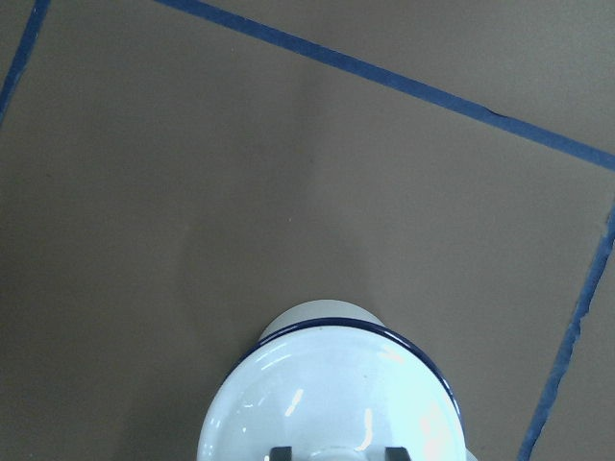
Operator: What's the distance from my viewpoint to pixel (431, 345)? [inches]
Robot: about 11.4 inches
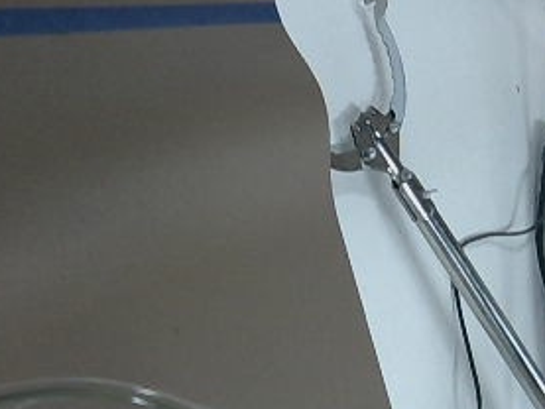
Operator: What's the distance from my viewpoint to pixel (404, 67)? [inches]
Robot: about 27.6 inches
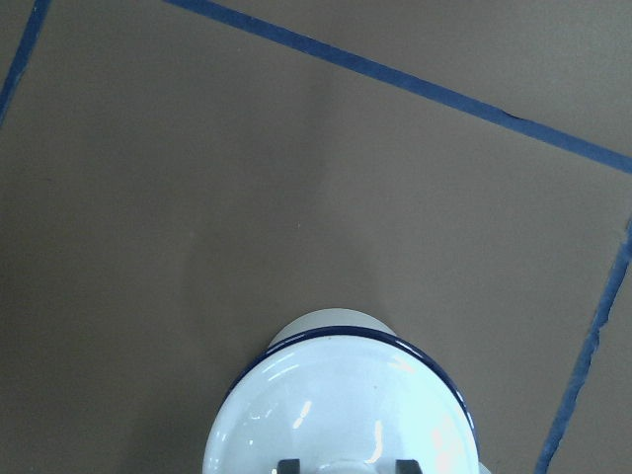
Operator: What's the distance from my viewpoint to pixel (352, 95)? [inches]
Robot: about 11.2 inches
